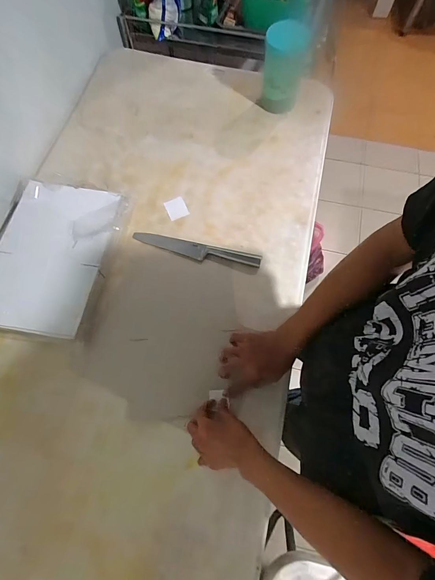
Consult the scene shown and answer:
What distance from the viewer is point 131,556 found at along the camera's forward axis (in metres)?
0.558

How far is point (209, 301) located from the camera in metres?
0.705

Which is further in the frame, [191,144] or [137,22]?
[137,22]

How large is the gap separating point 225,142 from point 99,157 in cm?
34.4

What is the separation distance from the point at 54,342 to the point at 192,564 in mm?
471

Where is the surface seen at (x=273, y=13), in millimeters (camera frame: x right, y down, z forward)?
(184, -906, 974)

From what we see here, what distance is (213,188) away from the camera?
0.813 meters

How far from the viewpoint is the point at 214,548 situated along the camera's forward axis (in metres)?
0.558

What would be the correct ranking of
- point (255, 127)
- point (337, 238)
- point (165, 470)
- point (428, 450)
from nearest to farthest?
point (428, 450) → point (165, 470) → point (255, 127) → point (337, 238)

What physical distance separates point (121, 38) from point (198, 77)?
34.1 cm

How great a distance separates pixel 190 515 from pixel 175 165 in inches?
31.05

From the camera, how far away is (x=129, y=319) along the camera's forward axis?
686mm

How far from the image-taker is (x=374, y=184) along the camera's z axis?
1.681 meters

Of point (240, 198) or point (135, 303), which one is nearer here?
point (135, 303)

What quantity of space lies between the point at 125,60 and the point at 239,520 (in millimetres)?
1184

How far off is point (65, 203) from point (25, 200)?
8.8 cm

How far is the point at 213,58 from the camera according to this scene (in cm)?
102.1

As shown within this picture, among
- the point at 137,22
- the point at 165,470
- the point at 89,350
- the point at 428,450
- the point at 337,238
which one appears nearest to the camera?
the point at 428,450

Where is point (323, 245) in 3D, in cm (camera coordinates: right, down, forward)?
(51.9, -22.0, 151.3)

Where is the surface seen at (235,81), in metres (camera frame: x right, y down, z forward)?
(0.054, -0.630, 0.911)

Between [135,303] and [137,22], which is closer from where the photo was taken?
[135,303]

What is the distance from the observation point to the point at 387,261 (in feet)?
1.473

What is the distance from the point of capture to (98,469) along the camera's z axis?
0.598 meters
